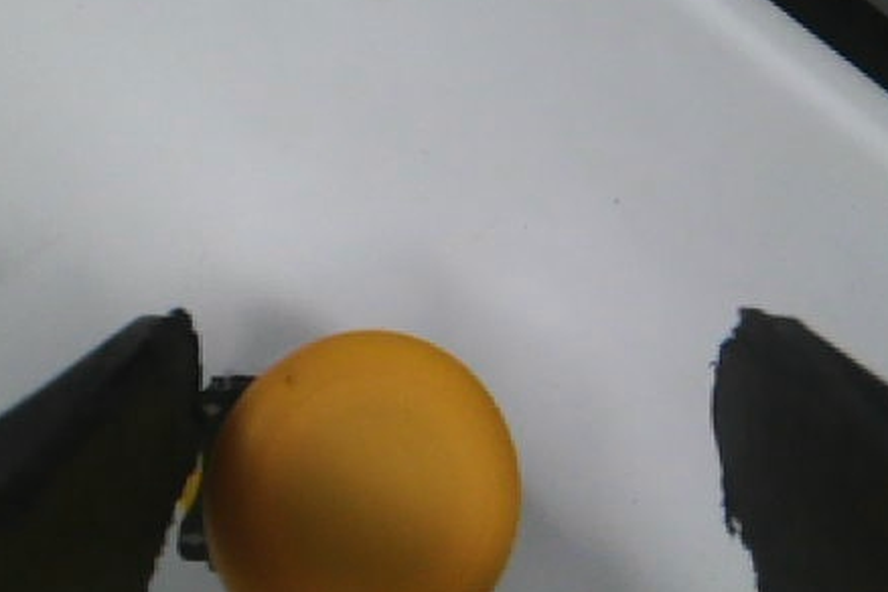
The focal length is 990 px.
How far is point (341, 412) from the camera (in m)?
0.12
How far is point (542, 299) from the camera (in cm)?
21.4
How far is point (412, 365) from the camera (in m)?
0.13
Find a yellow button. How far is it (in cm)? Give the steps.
Location: (361, 501)
Edge pixels: (230, 589), (498, 410)
Size in pixels = √((498 - 230)² + (589 - 410)²) = 322 px
Physical size ≈ 4.0 cm
Distance from the camera = focal length · physical size / size in pixels = 990 · 4.0 / 322 = 12.3 cm
